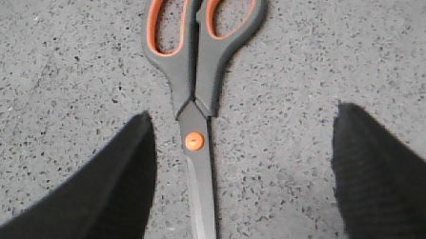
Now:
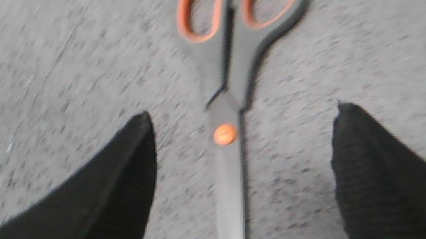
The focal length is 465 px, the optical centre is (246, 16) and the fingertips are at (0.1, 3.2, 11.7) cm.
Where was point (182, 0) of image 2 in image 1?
[150, 20]
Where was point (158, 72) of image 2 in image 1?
[131, 90]
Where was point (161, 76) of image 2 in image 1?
[133, 94]
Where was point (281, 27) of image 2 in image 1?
[243, 36]
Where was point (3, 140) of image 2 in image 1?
out of view
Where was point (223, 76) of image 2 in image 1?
[191, 87]
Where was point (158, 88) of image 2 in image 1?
[131, 104]
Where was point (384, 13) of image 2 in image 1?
[335, 15]
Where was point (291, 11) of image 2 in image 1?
[251, 21]
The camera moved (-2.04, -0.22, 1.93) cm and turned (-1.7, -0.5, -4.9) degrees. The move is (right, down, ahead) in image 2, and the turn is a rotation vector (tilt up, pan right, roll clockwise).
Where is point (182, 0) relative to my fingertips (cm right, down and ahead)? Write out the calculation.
Match in image 1: (150, 20)
Lens distortion: small
Without the rotation = (150, 20) rotated by (1.7, 0.5, 4.9) degrees = (155, -2)
Disparity in x = 155 − 182 = -27 px
Pixels from centre = 155 − 246 = -91 px
Depth = (focal length × move right − pixels from centre × move ahead) ÷ disparity = (465 × (-2.04) − (-91) × 1.93) ÷ (-27) = (-948.6 − (-175.63)) ÷ (-27) = -772.97 ÷ (-27) = 28.6 cm
Right of the camera = (x − centre x) × depth ÷ focal length = (182 − 246) × 28.6 ÷ 465 = -3.9 cm
Down from the camera = (y − centre y) × depth ÷ focal length = (0 − 16) × 28.6 ÷ 465 = -1.0 cm
Offset = (right, down, depth) − fingertips = (-3.9, -1.0, 28.6) − (0.1, 3.2, 11.7) = (-4.0, -4.2, 16.9) cm
Would closing now pinch that exact spot? no
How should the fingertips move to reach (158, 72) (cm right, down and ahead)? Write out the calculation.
Match in image 1: (131, 90)
Lens distortion: small
Without the rotation = (131, 90) rotated by (1.7, 0.5, 4.9) degrees = (130, 66)
Disparity in x = 130 − 158 = -28 px
Pixels from centre = 130 − 246 = -116 px
Depth = (focal length × move right − pixels from centre × move ahead) ÷ disparity = (465 × (-2.04) − (-116) × 1.93) ÷ (-28) = (-948.6 − (-223.88)) ÷ (-28) = -724.72 ÷ (-28) = 25.9 cm
Right of the camera = (x − centre x) × depth ÷ focal length = (158 − 246) × 25.9 ÷ 465 = -4.9 cm
Down from the camera = (y − centre y) × depth ÷ focal length = (72 − 16) × 25.9 ÷ 465 = 3.1 cm
Offset = (right, down, depth) − fingertips = (-4.9, 3.1, 25.9) − (0.1, 3.2, 11.7) = (-5.0, -0.1, 14.2) cm
Would closing now pinch that exact spot? no
